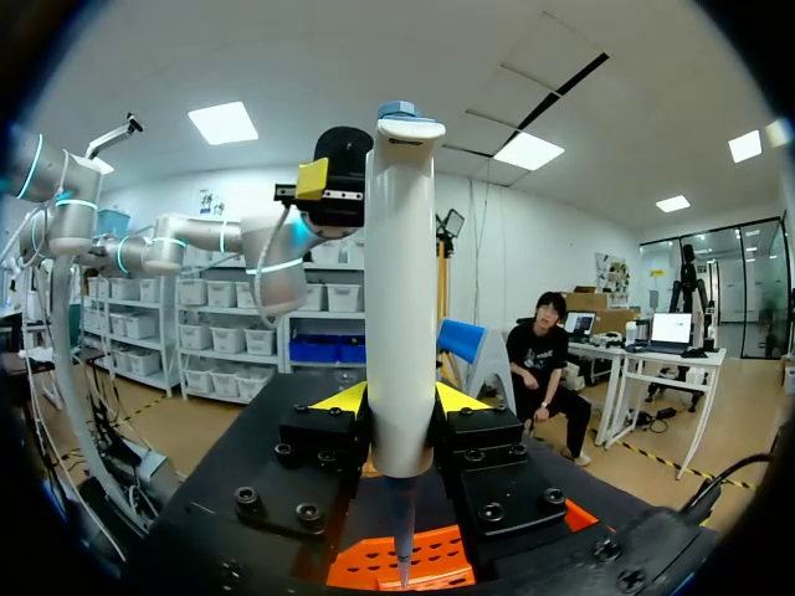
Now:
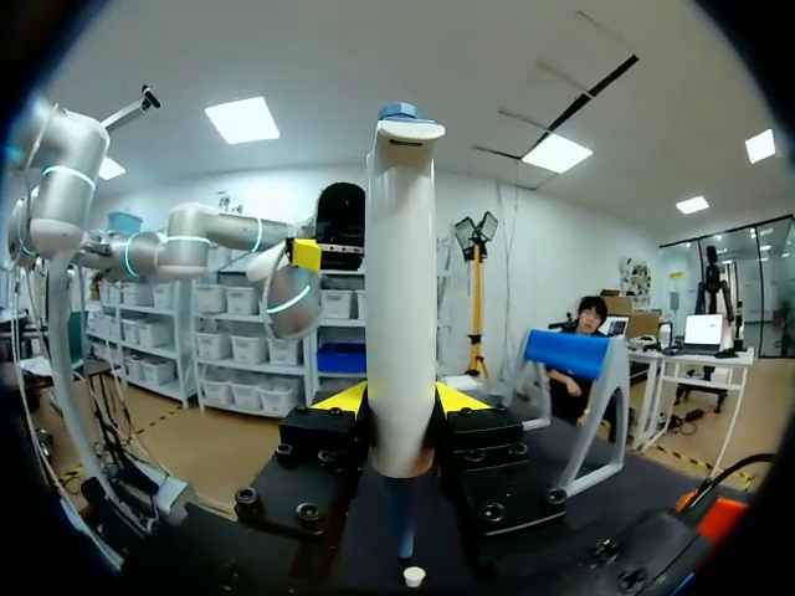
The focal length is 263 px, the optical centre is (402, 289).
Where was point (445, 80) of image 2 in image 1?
[412, 82]
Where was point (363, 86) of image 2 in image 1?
[334, 90]
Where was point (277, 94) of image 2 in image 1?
[256, 99]
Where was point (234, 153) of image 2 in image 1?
[216, 153]
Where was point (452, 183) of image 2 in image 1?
hidden
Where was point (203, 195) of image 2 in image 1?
[187, 192]
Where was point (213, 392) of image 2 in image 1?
[194, 382]
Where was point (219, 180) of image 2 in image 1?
[202, 178]
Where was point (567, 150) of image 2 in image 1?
[538, 148]
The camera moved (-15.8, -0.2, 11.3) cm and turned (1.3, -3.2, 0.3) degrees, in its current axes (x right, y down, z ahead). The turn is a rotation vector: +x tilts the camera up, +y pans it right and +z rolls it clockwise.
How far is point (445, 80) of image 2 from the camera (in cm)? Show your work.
Same point in image 1: (412, 82)
Lens distortion: too large to triangulate
Depth ~ 141.2 cm
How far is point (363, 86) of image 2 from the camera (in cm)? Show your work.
Same point in image 1: (334, 90)
Lens distortion: too large to triangulate
Depth ~ 149.6 cm
